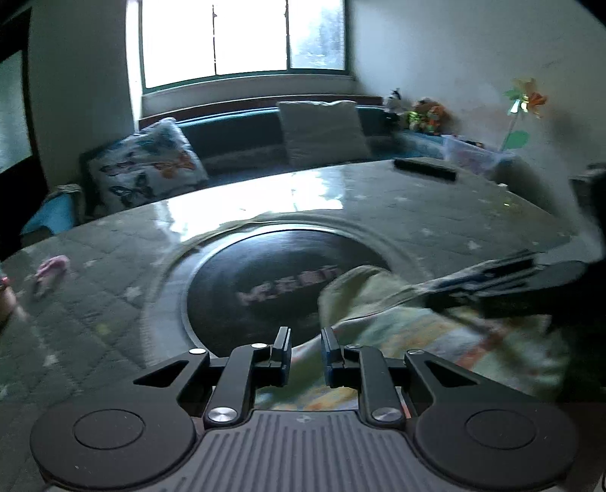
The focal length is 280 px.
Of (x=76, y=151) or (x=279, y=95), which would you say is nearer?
(x=76, y=151)

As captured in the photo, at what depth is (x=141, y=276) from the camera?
12.06 inches

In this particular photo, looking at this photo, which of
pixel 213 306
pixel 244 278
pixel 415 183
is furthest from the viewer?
pixel 415 183

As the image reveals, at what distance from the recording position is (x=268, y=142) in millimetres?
1772

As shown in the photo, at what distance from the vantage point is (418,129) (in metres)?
1.824

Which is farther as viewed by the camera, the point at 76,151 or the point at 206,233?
the point at 76,151

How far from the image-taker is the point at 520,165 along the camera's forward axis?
1235 millimetres

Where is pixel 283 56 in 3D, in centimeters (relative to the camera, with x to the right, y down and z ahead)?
(-20.6, -202.3, 215.9)

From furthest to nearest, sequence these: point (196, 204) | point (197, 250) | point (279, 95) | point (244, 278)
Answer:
point (279, 95) → point (196, 204) → point (197, 250) → point (244, 278)

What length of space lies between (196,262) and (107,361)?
0.547ft

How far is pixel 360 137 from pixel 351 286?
1.877 metres

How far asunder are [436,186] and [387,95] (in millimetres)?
2141

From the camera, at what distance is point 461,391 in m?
0.063

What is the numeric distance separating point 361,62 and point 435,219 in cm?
269.9

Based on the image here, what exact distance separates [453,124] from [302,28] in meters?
1.762

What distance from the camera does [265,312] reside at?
0.268 metres

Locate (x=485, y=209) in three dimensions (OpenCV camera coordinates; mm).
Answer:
(346, -108, 452)

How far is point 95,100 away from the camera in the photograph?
1.199 metres

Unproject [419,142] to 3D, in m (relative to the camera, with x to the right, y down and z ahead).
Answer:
(0.827, -0.896, 1.780)

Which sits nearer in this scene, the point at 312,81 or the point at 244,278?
the point at 244,278

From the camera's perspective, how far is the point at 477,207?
457mm

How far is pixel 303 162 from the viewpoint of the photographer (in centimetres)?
177.6

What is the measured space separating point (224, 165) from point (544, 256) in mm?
1823
